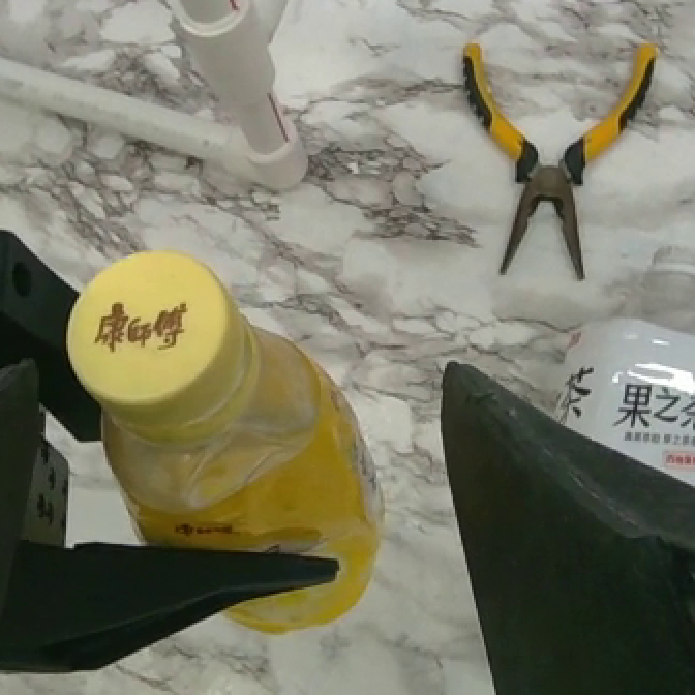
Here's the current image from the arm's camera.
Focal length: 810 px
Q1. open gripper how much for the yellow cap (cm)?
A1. Roughly 3 cm.

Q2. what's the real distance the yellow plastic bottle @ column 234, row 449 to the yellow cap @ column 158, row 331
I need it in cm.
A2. Roughly 3 cm.

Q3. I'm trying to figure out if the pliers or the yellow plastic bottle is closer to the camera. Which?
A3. The yellow plastic bottle.

